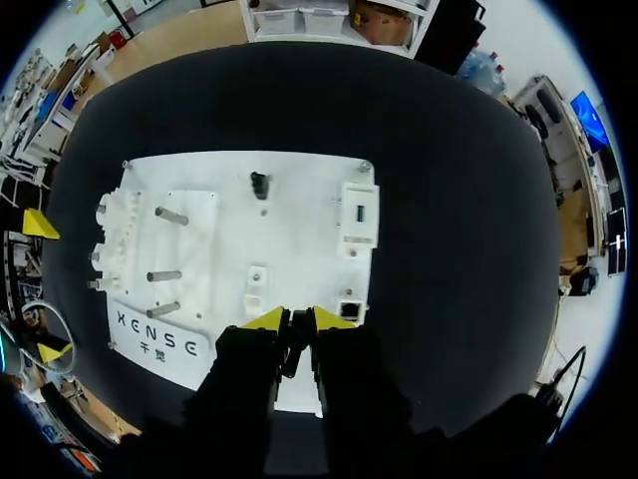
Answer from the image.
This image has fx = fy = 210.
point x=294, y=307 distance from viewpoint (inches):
6.4
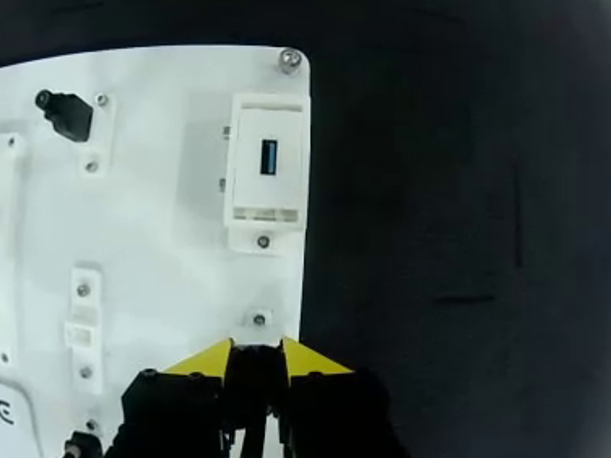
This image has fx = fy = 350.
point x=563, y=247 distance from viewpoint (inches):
6.5
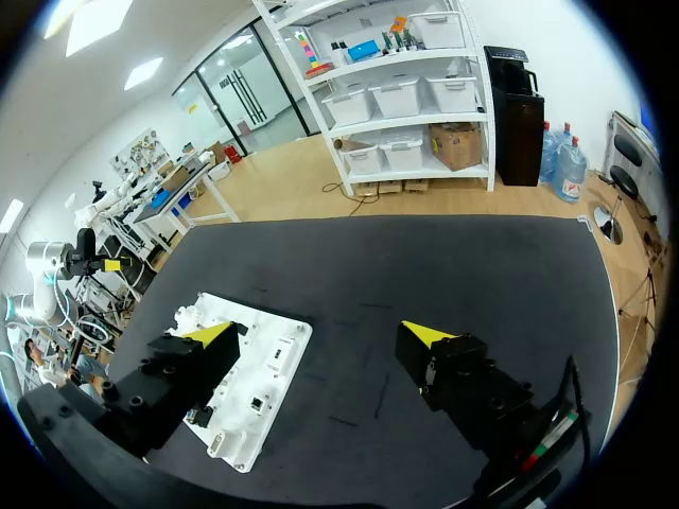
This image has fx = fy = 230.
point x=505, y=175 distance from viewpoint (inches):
43.4
